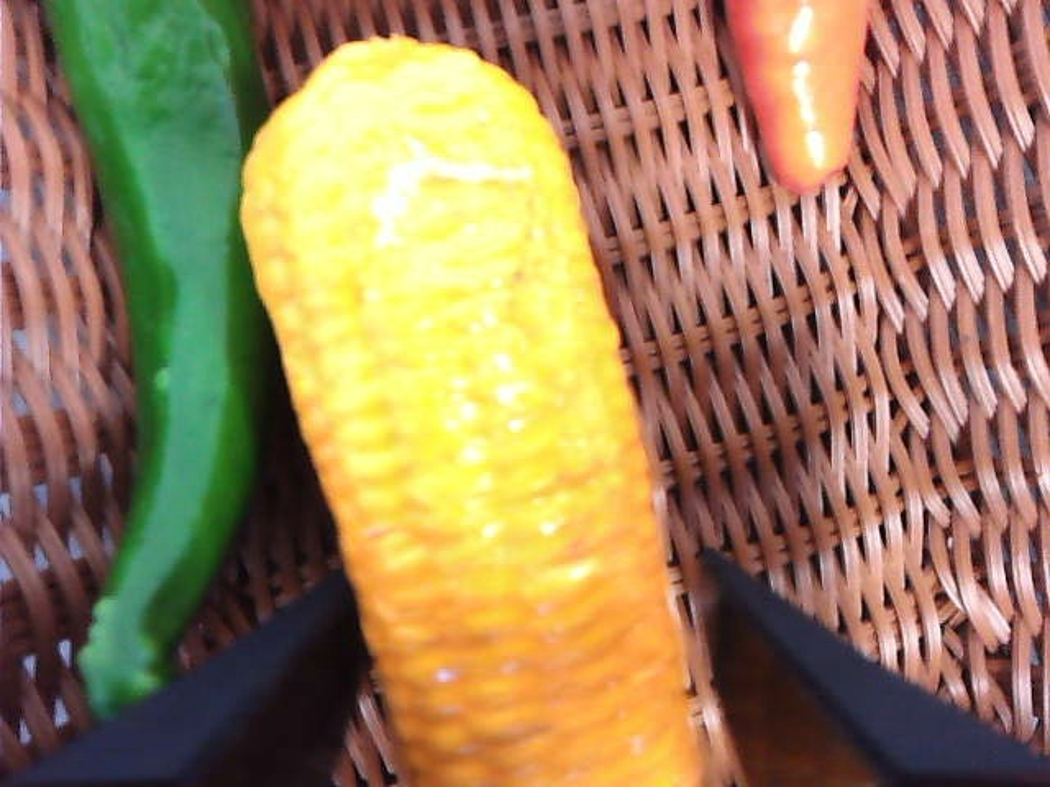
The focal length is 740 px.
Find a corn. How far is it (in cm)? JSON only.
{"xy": [468, 445], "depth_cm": 9.5}
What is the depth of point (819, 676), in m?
0.082
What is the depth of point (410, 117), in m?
0.094
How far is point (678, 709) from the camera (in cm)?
10.7
